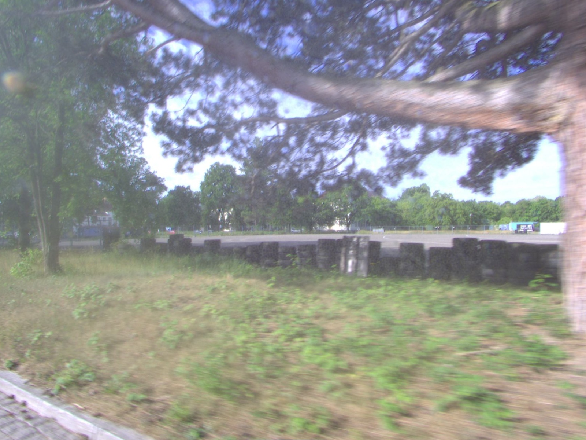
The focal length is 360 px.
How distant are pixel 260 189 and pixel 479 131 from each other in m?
6.80

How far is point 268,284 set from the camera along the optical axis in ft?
24.6

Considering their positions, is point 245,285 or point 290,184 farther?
point 290,184

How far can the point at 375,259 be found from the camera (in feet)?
34.6

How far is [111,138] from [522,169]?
11.3m

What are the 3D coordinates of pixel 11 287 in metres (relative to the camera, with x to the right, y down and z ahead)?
(-5.96, 1.37, 7.46)

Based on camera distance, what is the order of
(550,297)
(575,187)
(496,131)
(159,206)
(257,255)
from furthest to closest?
(159,206) > (257,255) > (550,297) > (496,131) > (575,187)

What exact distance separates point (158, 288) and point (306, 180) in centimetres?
458

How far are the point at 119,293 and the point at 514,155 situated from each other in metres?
10.2

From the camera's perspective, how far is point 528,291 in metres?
7.33

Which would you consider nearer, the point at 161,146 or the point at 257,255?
the point at 161,146

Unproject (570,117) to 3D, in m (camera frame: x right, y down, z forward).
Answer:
(2.62, -0.93, 3.47)

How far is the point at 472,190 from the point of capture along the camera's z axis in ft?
29.9

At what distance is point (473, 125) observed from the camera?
14.7 feet

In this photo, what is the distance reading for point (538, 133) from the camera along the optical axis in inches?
157

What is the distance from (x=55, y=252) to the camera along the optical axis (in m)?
9.55

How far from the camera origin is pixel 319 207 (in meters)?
9.36

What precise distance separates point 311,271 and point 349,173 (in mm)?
3192

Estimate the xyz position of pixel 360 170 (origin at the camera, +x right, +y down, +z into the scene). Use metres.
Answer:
(1.86, -1.31, 9.98)

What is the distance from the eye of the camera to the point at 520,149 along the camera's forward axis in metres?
9.55

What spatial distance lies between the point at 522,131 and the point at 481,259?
229 inches

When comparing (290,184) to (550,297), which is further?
(290,184)

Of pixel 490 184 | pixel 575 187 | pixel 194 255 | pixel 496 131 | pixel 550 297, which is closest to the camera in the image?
pixel 575 187
